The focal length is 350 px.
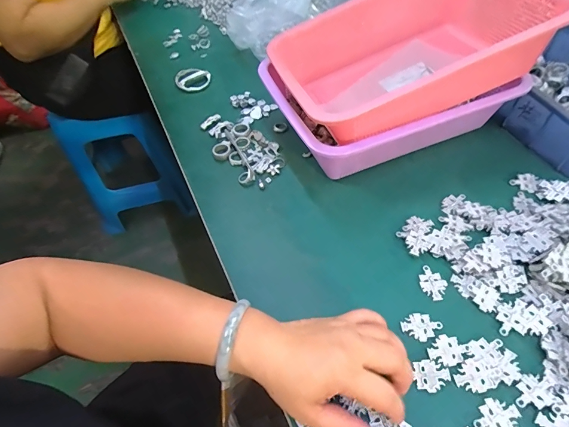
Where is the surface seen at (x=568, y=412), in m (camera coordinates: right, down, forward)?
(0.227, 0.160, 0.277)

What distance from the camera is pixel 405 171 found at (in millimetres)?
449

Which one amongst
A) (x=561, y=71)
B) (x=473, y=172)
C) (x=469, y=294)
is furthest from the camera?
(x=561, y=71)

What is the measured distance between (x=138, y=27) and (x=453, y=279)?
0.786 m

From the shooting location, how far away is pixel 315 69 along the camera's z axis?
0.501m

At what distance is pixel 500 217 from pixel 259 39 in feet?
1.534

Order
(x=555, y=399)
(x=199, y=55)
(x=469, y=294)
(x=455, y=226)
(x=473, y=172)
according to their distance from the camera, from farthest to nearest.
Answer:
(x=199, y=55) > (x=473, y=172) > (x=455, y=226) > (x=469, y=294) > (x=555, y=399)

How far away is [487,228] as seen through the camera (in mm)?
384

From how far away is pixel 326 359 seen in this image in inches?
10.33

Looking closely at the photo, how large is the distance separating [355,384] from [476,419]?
4.55 inches

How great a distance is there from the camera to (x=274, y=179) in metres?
0.458

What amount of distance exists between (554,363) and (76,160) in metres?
1.249

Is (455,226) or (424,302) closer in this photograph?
(424,302)

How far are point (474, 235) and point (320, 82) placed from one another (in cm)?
29.6

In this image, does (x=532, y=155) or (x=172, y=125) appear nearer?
(x=532, y=155)

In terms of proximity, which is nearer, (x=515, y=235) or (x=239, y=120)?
(x=515, y=235)

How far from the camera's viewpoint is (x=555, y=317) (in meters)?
0.321

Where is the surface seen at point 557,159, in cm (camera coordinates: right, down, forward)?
(33.6, -6.7, 42.6)

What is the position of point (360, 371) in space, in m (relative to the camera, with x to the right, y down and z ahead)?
(0.057, 0.119, 0.260)

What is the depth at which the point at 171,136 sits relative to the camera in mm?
523

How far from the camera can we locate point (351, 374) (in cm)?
25.8

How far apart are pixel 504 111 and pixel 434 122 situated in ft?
0.505

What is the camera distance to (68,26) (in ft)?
2.372
